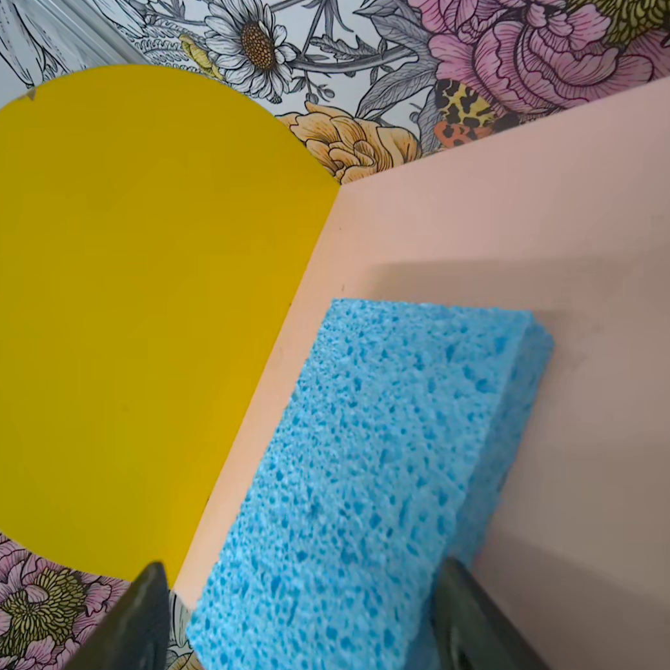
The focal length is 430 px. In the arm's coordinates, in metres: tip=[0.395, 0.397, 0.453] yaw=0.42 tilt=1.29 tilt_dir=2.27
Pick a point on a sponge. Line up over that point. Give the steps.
Sponge: at (388, 459)
Where the gripper would land: (354, 599)
Error right in the image ≈ 0.015 m
Error up in the image ≈ 0.028 m
Image right, in the arm's axes = (cos(yaw), sin(yaw)) = (cos(0.42), sin(0.42)) = (0.913, 0.408)
Image up, in the arm's axes = (-sin(yaw), cos(yaw)) = (-0.408, 0.913)
Move = error right · image right + error up · image up = 0.015 · (0.913, 0.408) + 0.028 · (-0.408, 0.913) = (0.002, 0.032) m
New position = tip + move = (0.395, 0.397) + (0.002, 0.032) = (0.397, 0.429) m
Length of the move = √(0.002² + 0.032²) = 0.032 m
Lined up before the move (within 0.02 m)? 0.032 ≥ 0.02, so no
